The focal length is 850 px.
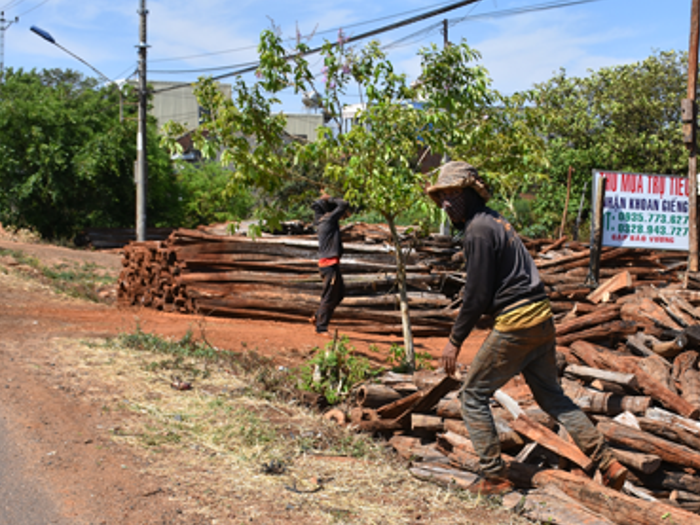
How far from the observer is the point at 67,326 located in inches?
439

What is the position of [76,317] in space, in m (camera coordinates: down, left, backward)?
(0.78, 3.84, -12.11)

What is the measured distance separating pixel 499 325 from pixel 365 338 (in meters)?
7.52

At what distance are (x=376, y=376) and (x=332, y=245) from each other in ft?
11.9

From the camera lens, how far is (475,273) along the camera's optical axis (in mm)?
5215

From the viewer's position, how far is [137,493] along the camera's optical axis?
16.9ft

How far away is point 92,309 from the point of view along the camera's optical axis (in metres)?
13.2

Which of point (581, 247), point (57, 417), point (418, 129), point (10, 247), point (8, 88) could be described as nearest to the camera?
point (57, 417)

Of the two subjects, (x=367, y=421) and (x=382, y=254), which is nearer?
(x=367, y=421)

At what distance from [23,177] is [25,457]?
2616 cm

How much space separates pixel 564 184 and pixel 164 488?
28.5 meters

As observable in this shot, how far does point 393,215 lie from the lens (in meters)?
8.57

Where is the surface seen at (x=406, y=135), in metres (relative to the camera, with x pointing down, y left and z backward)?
(-1.25, -0.57, -8.42)

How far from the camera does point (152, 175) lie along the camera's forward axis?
3201cm

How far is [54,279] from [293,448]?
11882 millimetres

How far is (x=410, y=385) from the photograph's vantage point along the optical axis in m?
7.24

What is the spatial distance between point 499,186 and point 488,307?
444 cm

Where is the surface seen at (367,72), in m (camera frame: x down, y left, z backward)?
(-1.86, -0.17, -8.46)

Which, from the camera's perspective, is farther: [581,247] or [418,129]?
[581,247]

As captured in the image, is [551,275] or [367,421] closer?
[367,421]

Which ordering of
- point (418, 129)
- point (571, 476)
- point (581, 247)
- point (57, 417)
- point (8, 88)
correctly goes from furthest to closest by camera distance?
point (8, 88) > point (581, 247) > point (418, 129) > point (57, 417) > point (571, 476)

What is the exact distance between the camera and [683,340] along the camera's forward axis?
27.4ft

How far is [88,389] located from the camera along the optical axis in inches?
300
